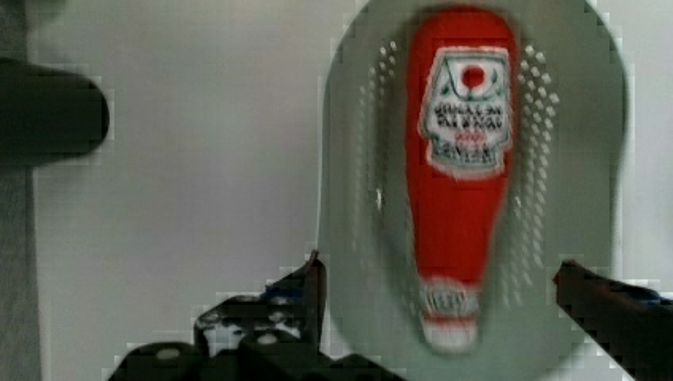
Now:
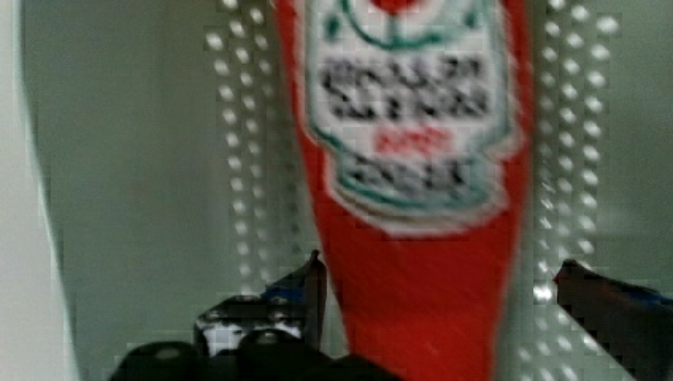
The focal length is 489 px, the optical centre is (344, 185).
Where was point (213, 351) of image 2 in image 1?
on the gripper
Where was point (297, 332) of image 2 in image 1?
on the gripper
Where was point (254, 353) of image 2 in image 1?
on the gripper
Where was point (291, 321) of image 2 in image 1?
on the gripper
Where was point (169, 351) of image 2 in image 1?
on the gripper
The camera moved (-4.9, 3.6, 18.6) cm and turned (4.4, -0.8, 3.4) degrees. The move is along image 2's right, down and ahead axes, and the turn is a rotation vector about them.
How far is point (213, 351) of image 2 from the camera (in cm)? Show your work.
Same point in image 1: it moves with the camera, so can't triangulate
Depth ≈ 10.7 cm
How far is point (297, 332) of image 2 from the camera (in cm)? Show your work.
Same point in image 1: it moves with the camera, so can't triangulate
Depth ≈ 10.9 cm
